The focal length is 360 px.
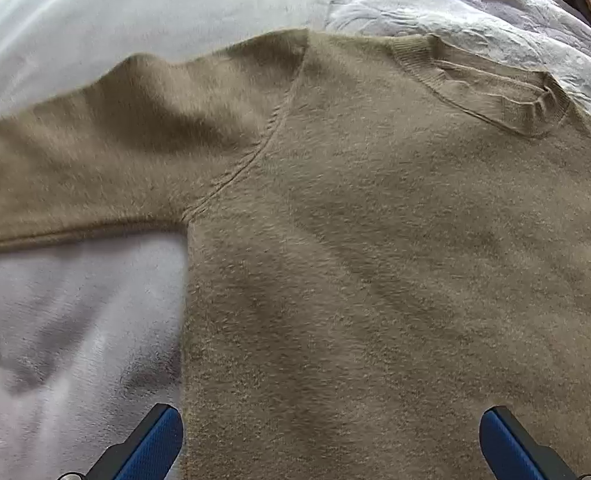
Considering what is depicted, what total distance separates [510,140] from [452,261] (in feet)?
0.42

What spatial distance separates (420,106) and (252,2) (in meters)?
0.19

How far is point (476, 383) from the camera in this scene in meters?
0.19

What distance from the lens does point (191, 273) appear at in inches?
7.84

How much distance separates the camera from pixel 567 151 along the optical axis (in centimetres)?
25.2

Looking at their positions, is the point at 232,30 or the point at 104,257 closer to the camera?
the point at 104,257

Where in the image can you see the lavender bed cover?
(8, 343)

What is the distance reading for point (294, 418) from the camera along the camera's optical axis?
179 mm

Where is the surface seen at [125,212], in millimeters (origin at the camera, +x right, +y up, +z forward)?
(-111, 21, 214)

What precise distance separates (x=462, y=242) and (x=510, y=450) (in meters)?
0.17

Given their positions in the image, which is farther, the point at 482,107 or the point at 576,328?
the point at 482,107

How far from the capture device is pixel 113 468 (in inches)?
2.69

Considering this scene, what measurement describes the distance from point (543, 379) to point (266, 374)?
189mm

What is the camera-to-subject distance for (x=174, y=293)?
203 millimetres

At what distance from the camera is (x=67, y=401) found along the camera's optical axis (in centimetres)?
17.8

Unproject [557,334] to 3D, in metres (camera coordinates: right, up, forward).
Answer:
(0.190, -0.061, 0.201)

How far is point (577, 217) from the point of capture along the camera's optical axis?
0.765ft

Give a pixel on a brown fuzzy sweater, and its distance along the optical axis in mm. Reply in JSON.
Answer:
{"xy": [384, 257], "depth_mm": 214}

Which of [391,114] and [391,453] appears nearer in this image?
[391,453]
